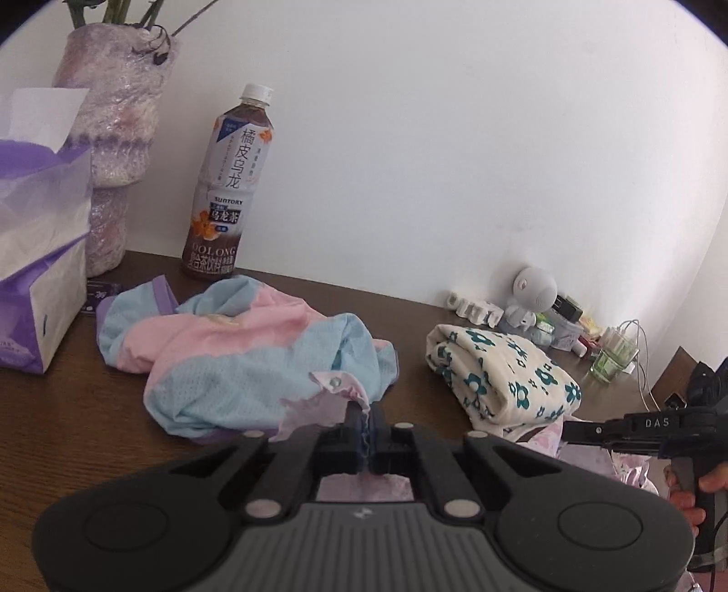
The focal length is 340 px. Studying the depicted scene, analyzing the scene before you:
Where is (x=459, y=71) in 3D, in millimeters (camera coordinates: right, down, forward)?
(128, -343, 339)

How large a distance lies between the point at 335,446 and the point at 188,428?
0.387 ft

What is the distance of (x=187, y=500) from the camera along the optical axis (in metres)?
0.06

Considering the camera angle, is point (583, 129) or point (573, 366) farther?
point (573, 366)

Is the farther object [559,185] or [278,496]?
[559,185]

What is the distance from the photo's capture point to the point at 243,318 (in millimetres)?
239

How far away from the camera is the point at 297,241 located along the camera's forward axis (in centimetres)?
41.1

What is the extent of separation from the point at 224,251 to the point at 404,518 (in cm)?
33.2

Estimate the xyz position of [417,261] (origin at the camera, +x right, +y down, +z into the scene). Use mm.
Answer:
(80, -102, 494)

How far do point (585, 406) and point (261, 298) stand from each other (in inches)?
19.55

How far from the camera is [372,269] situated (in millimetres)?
477

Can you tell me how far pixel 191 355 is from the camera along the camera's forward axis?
189mm

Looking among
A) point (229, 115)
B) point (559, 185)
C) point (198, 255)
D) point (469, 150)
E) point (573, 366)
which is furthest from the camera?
point (573, 366)

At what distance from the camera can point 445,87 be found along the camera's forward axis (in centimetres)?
35.0

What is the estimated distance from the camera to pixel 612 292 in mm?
748

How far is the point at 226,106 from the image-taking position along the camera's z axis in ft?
0.93

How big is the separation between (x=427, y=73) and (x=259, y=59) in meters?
0.21

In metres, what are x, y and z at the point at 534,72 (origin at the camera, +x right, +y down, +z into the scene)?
(0.264, -0.397, 0.357)

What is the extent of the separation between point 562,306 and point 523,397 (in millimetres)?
463

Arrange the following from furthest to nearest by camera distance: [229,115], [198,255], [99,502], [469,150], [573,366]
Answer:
[573,366] > [469,150] > [198,255] > [229,115] > [99,502]

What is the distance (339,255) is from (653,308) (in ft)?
4.08

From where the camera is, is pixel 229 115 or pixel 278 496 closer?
pixel 278 496

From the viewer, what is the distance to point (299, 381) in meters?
0.23
